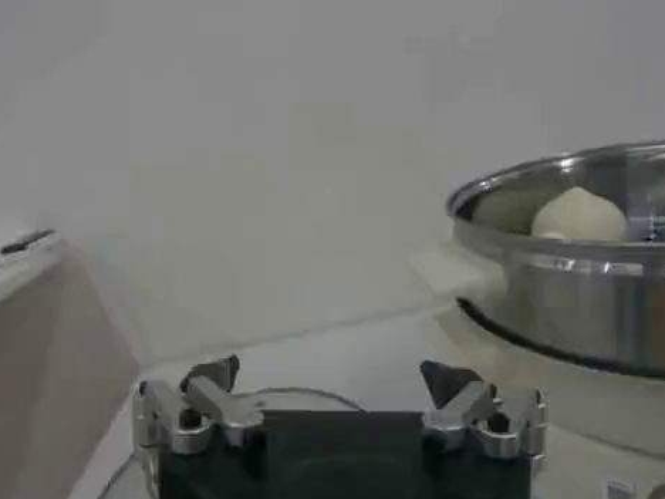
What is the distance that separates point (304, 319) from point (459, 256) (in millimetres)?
411

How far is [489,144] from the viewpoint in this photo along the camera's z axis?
0.642 m

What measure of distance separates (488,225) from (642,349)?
211 mm

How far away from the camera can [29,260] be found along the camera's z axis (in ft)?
1.835

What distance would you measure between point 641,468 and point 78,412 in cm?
75.8

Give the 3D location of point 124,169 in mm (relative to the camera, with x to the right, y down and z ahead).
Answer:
(-286, -109, 628)

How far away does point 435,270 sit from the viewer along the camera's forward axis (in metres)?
0.320

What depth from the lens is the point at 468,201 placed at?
1.385 ft

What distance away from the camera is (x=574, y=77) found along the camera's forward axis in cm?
61.9

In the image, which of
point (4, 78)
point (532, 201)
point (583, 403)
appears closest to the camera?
point (583, 403)

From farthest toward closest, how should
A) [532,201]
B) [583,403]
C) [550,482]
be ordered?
[532,201], [550,482], [583,403]

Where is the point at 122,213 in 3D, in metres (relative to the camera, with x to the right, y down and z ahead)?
(-0.296, -0.050, 0.645)

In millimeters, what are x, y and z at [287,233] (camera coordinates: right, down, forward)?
(-65, -22, 669)

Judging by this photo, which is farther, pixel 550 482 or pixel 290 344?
pixel 290 344

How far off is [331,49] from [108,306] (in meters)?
0.485

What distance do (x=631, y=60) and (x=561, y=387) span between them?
1.703 feet

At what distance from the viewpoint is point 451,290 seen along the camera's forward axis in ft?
0.978

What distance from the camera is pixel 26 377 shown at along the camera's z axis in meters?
0.705

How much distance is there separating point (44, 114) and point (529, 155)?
0.652 metres

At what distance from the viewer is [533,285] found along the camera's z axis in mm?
277

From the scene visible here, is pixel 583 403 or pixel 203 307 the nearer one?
pixel 583 403

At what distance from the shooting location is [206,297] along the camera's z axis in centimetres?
69.0

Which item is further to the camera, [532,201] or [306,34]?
[306,34]
